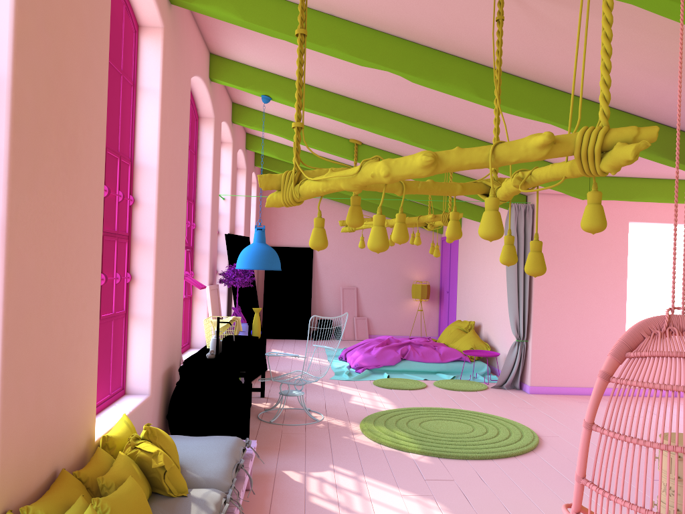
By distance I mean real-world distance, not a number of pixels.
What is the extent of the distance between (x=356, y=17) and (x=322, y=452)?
12.6 feet

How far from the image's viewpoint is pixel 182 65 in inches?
211

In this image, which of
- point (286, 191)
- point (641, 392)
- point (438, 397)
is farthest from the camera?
point (641, 392)

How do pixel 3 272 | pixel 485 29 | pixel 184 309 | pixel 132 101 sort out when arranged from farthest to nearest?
pixel 184 309 > pixel 132 101 > pixel 485 29 > pixel 3 272

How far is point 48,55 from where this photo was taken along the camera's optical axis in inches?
104

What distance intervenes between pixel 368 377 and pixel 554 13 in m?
6.71

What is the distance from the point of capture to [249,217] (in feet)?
39.2

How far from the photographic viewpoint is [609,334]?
8727 millimetres

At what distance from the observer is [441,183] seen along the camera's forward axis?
348cm

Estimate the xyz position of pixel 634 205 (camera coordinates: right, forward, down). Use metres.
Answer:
(4.31, 8.76, -0.86)

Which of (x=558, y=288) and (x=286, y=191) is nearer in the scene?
(x=286, y=191)

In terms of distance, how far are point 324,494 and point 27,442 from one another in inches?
101

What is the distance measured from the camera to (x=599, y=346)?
8717 millimetres

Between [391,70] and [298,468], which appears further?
[298,468]

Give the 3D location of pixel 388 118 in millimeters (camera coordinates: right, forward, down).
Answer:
(528, 6836, -1678)

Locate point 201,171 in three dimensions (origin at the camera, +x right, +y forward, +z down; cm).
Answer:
(-172, 723, -112)

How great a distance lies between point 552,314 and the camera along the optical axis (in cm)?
868

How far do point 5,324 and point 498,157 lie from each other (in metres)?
2.07

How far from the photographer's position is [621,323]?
8743 millimetres

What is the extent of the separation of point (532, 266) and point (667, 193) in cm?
522

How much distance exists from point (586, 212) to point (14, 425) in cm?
251

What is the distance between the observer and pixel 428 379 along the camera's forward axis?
954 centimetres
